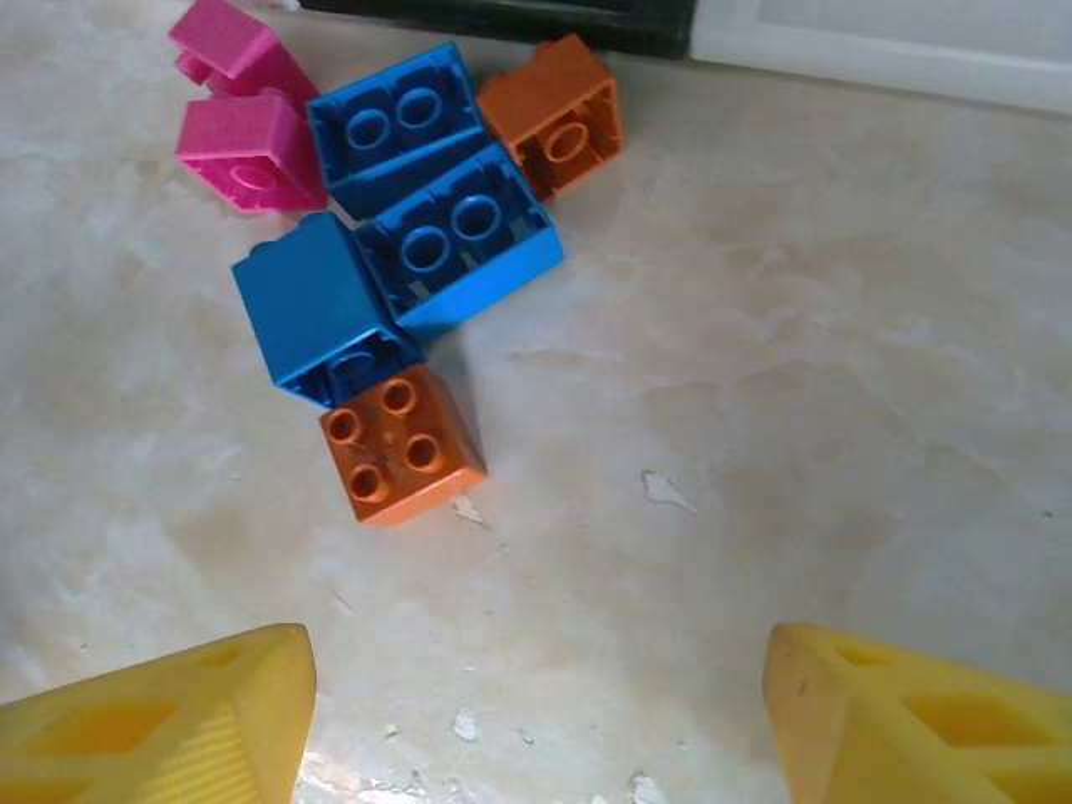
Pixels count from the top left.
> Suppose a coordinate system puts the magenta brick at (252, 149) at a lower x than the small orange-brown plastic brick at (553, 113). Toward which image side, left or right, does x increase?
right
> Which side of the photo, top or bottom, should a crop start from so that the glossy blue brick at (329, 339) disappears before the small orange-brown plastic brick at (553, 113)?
bottom
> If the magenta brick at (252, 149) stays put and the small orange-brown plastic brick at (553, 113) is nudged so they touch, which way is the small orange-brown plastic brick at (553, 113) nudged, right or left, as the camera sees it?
left
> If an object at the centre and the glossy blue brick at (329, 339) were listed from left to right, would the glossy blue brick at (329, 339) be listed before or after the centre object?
before
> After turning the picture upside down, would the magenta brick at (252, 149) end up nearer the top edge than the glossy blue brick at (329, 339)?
no
